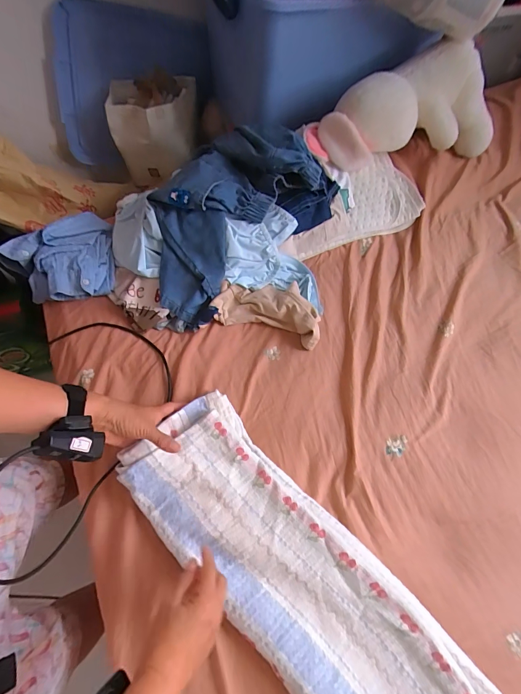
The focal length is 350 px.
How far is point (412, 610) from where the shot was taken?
44.8cm

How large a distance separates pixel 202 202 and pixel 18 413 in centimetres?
42.2

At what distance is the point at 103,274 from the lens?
64.4 centimetres

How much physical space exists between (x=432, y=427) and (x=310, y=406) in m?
0.20

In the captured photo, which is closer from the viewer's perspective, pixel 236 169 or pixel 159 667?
pixel 159 667

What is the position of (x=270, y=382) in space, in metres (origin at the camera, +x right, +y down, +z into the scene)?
(0.017, 0.061, 0.591)

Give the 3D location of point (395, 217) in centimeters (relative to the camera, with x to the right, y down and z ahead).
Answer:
(27.0, -26.0, 70.1)

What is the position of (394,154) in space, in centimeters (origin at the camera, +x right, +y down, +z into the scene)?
(29.6, -42.7, 77.1)

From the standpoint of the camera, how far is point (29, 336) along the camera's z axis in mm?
869

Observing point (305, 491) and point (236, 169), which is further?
point (236, 169)

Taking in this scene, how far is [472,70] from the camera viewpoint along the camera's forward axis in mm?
681

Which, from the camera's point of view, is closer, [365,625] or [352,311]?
[365,625]

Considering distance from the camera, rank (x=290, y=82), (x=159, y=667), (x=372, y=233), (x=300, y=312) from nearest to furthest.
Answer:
1. (x=159, y=667)
2. (x=300, y=312)
3. (x=372, y=233)
4. (x=290, y=82)

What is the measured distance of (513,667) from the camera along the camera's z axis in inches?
17.67

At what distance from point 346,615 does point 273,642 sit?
0.10m

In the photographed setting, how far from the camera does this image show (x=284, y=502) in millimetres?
497

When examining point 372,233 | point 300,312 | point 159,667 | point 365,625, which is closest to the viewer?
point 159,667

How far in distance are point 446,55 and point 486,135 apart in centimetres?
17.7

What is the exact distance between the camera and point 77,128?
0.94m

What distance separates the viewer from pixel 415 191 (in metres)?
0.72

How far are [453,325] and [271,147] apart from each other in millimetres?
447

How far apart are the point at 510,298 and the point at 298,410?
0.45 m

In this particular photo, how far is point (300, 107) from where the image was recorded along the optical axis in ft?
3.17
